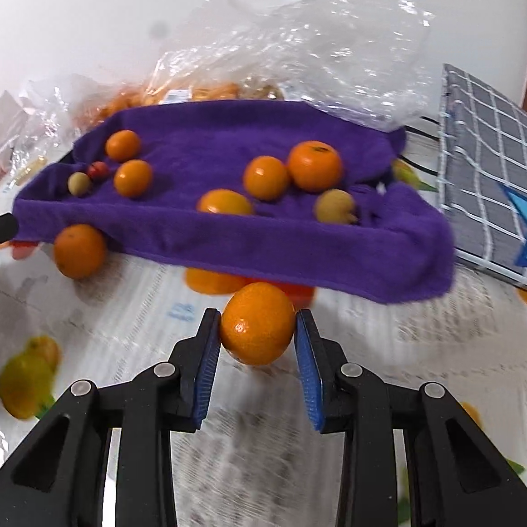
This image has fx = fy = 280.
Input: If the image is rotated 180 degrees, which side of the oval orange fruit @ (x=79, y=247) does the large orange @ (x=258, y=317) end up on: right or left?
Output: left
Input: If a strip of tape covers one side edge of the picture far enough to hide the large orange @ (x=258, y=317) but not the smaller orange @ (x=132, y=179), which edge is it on: left or right?
Output: right
Input: If this photo were flipped top to bottom, which half would the part of the grey checked cushion @ (x=483, y=155) appear in, right or left?
Output: right
Input: At a constant speed, which of the oval orange fruit @ (x=79, y=247) or the large orange @ (x=258, y=317) would the camera reach later if heading straight for it?
Output: the oval orange fruit
